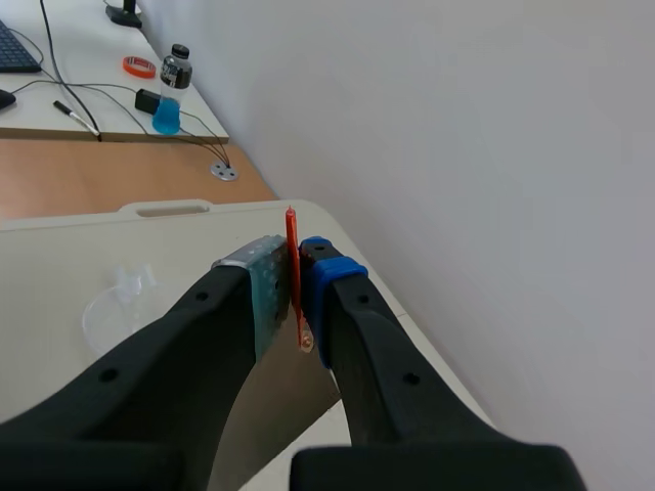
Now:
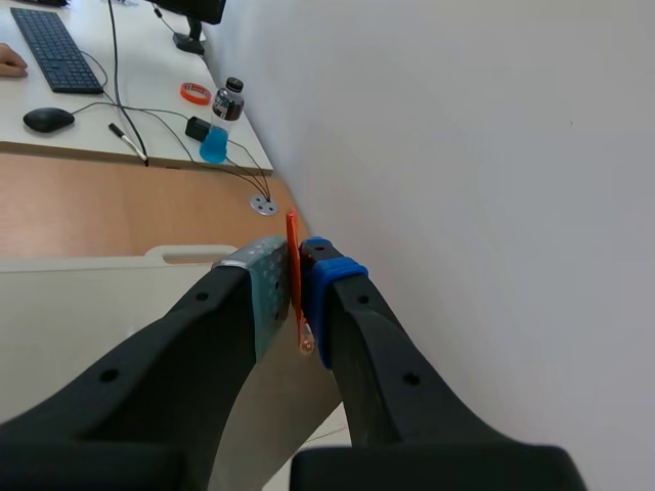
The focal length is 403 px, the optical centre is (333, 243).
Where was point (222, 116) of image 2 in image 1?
[172, 84]
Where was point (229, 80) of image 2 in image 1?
[174, 47]
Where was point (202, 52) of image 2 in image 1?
[139, 25]
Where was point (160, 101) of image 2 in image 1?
[103, 77]
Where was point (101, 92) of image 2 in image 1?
[39, 70]
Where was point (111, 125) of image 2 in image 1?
[55, 102]
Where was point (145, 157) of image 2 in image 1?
[98, 132]
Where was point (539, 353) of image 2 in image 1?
[490, 267]
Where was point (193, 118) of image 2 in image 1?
[141, 90]
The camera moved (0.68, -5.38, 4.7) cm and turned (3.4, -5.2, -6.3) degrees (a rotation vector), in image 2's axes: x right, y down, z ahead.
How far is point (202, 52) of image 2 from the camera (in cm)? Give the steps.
Same point in image 1: (139, 25)
Lens distortion: small
With the camera's turn undone = (139, 25) rotated by (-3.4, 5.2, 6.3) degrees = (209, 45)
Disparity in x = 209 - 202 = 7 px, too small to triangulate
Estimated depth: about 144.8 cm
